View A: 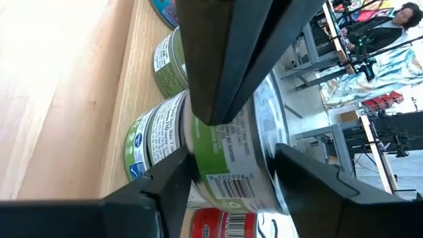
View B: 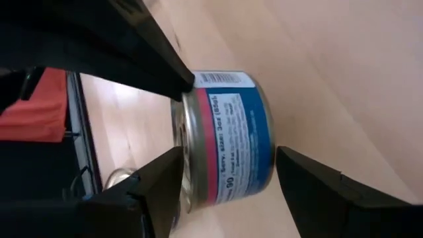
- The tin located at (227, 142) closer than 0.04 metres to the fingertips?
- Yes.
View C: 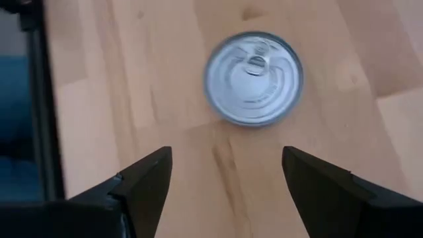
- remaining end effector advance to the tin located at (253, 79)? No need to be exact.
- 0.09 metres or so.
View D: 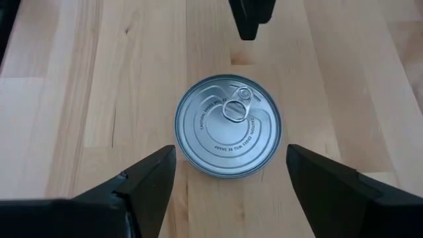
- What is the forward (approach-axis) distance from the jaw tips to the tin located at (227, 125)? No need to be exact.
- Around 0.06 metres to go.
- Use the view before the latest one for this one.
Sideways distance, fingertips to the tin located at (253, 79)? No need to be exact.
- Around 0.03 metres right.
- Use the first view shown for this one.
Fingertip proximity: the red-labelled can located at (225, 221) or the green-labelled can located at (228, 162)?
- It's the green-labelled can that's closer.
